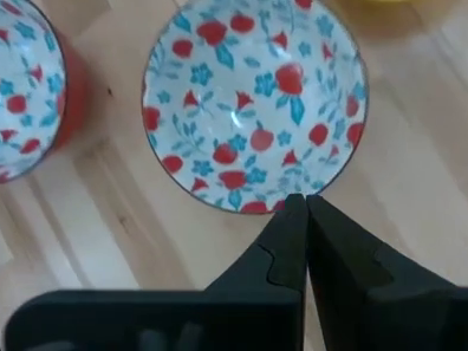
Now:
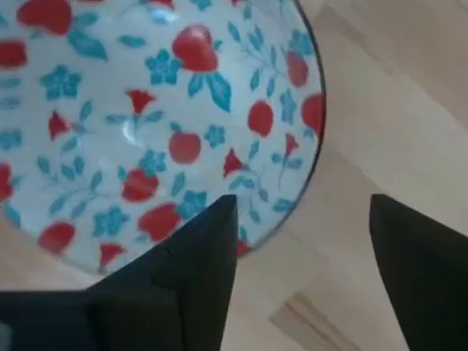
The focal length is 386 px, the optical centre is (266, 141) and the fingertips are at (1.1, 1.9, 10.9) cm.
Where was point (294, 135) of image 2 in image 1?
[338, 146]
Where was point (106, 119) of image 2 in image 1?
[217, 106]
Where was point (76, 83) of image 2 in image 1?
[209, 77]
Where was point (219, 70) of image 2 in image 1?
[301, 96]
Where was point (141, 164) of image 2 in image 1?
[229, 141]
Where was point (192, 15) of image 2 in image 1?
[295, 57]
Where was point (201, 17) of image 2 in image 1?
[301, 59]
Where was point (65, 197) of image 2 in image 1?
[181, 144]
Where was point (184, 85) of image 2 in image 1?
[275, 99]
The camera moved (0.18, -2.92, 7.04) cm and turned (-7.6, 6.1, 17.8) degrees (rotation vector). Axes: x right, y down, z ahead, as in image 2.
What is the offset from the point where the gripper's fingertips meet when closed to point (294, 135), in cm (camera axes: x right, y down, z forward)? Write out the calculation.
Match in image 1: (338, 146)
Lens distortion: small
Without the rotation = (338, 146) rotated by (7.6, -6.1, -17.8) degrees = (287, 80)
Parallax in y = 80 − 135 = -55 px
Pixels from centre = 80 − 141 = -61 px
Depth = (focal length × move down − pixels from centre × move ahead) ÷ parallax = (386 × (-2.92) − (-61) × 7.04) ÷ (-55) = (-1127.12 − (-429.44)) ÷ (-55) = -697.68 ÷ (-55) = 12.7 cm
Right of the camera = (x − centre x) × depth ÷ focal length = (294 − 266) × 12.7 ÷ 386 = 0.9 cm
Down from the camera = (y − centre y) × depth ÷ focal length = (135 − 141) × 12.7 ÷ 386 = -0.2 cm
From the fingertips = (right, down, depth) − fingertips = (0.9, -0.2, 12.7) − (1.1, 1.9, 10.9) = (-0.2, -2.1, 1.8) cm
Between the fingers? no
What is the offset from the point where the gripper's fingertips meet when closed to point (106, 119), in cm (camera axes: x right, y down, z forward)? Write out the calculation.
Match in image 1: (217, 106)
Lens distortion: small
Without the rotation = (217, 106) rotated by (7.6, -6.1, -17.8) degrees = (157, 77)
Parallax in x = 157 − 106 = 51 px
Pixels from centre = 157 − 266 = -109 px
Depth = (focal length × move right − pixels from centre × move ahead) ÷ parallax = (386 × 0.18 − (-109) × 7.04) ÷ 51 = (69.48 − (-767.36)) ÷ 51 = 836.84 ÷ 51 = 16.4 cm
Right of the camera = (x − centre x) × depth ÷ focal length = (106 − 266) × 16.4 ÷ 386 = -6.8 cm
Down from the camera = (y − centre y) × depth ÷ focal length = (119 − 141) × 16.4 ÷ 386 = -0.9 cm
From the fingertips = (right, down, depth) − fingertips = (-6.8, -0.9, 16.4) − (1.1, 1.9, 10.9) = (-7.9, -2.8, 5.5) cm
Between the fingers? no
